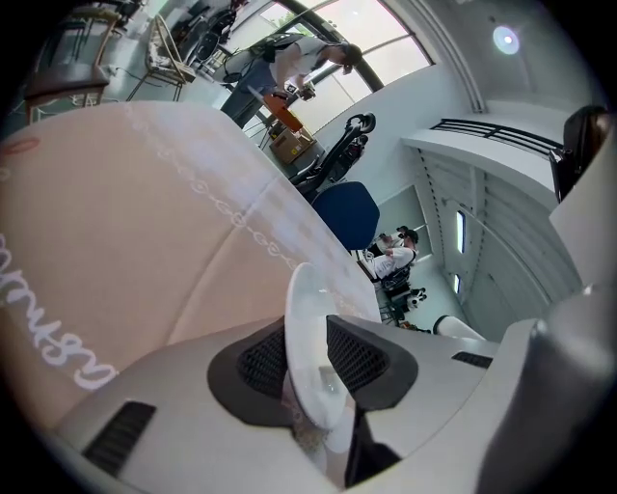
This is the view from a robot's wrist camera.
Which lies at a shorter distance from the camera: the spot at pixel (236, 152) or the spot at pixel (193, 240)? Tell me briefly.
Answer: Going with the spot at pixel (193, 240).
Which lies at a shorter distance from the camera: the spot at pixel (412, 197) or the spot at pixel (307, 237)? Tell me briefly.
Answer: Going with the spot at pixel (307, 237).
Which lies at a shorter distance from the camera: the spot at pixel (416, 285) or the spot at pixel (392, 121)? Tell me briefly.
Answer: Going with the spot at pixel (392, 121).
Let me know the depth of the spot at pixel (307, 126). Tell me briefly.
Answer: 9.1 feet, roughly.
